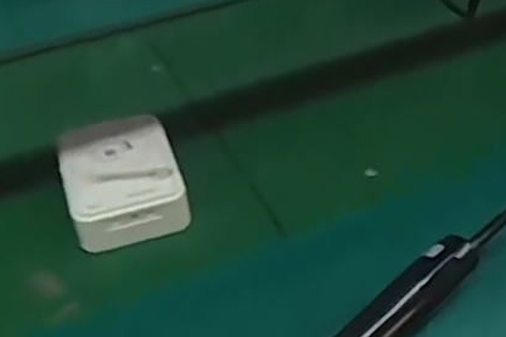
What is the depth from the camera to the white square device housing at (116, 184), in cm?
67.3
